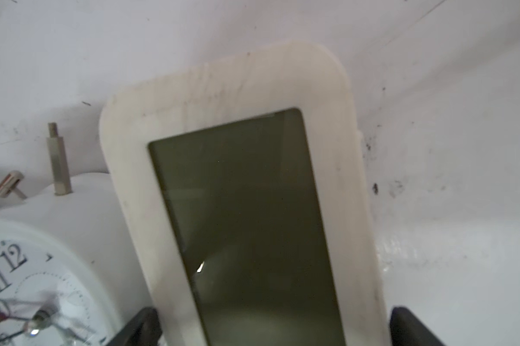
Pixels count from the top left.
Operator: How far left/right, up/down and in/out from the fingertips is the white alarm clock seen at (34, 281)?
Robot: 3.5 in to the left, 0.1 in up and 0.6 in forward, gripper frame.
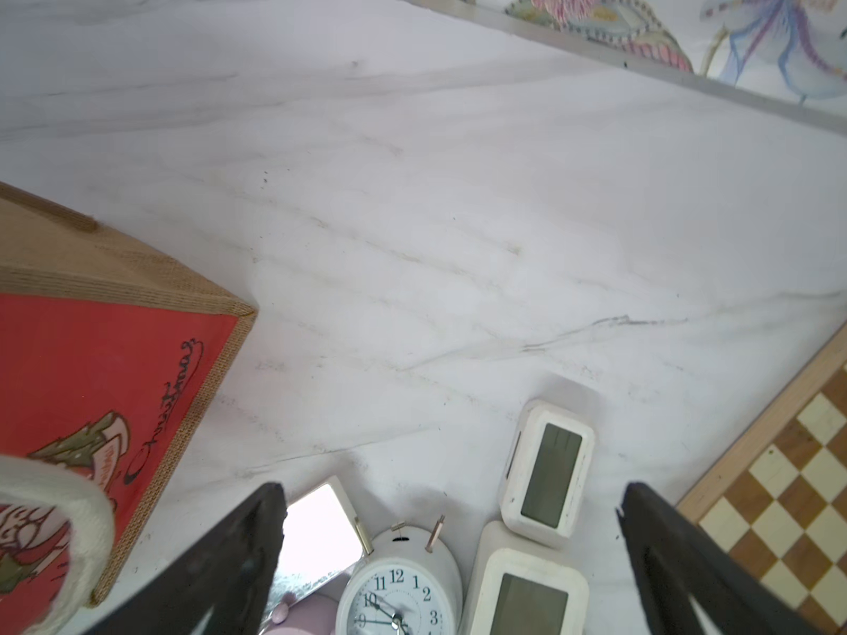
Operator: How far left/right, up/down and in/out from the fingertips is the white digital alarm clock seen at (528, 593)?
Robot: 2.0 in to the right, 7.1 in down and 2.8 in forward, gripper frame.
